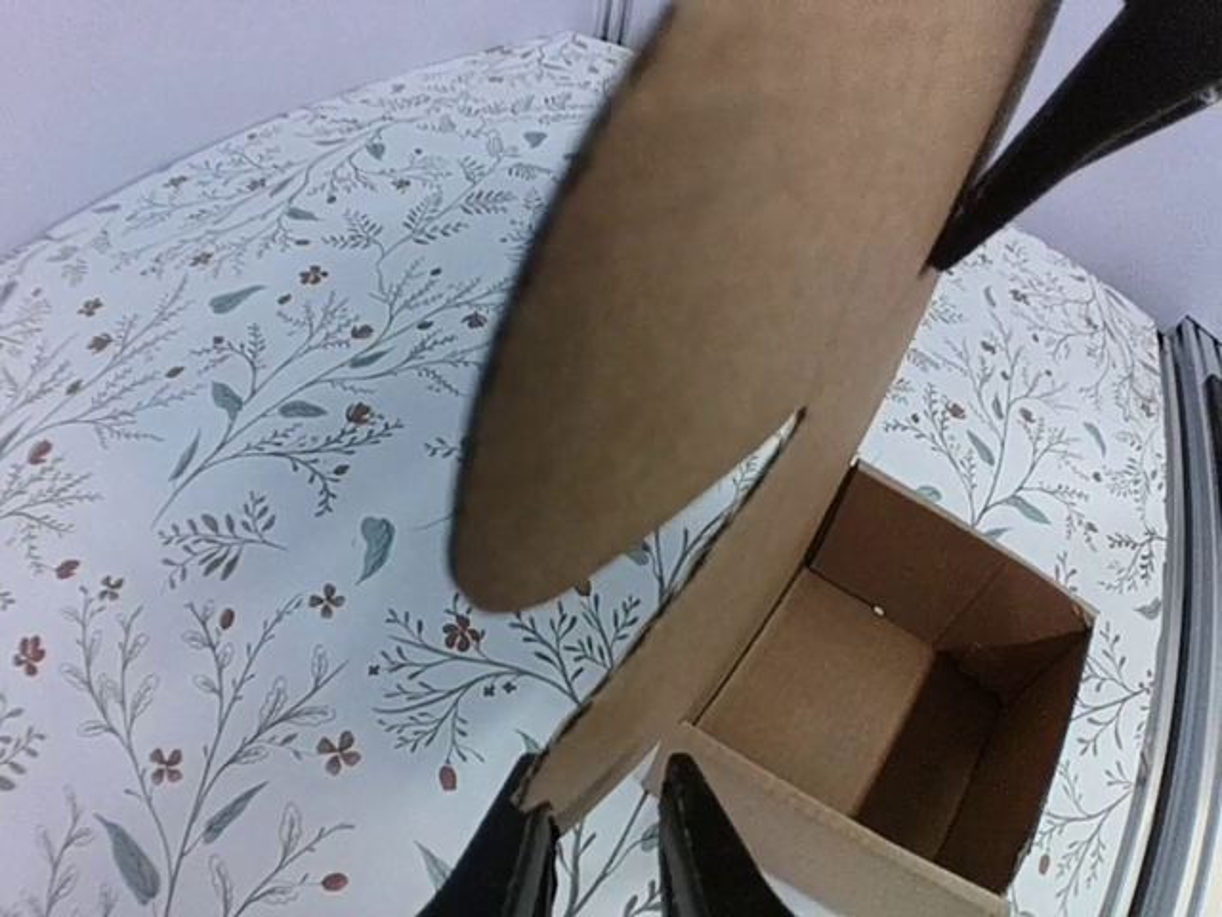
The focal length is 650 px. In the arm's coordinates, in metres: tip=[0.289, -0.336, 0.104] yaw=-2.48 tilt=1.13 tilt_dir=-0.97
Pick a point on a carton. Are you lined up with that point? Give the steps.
Carton: pixel (846, 705)
Where the gripper would land if it went straight down: (562, 841)
Gap right in the image ≈ 0.097 m
Gap up in the image ≈ 0.043 m
Image right, in the arm's axes = (cos(yaw), sin(yaw)) = (cos(-2.48), sin(-2.48)) = (-0.789, -0.614)
Image up, in the arm's axes = (-sin(yaw), cos(yaw)) = (0.614, -0.789)
Move = gap right · image right + gap up · image up = 0.097 · (-0.789, -0.614) + 0.043 · (0.614, -0.789) = (-0.050, -0.093) m
Target = tip + move = (0.289, -0.336) + (-0.050, -0.093) = (0.239, -0.429) m
Distance to move = √((-0.050)² + (-0.093)²) = 0.106 m
Lined up (within 0.02 m)? 0.106 ≥ 0.02, so no
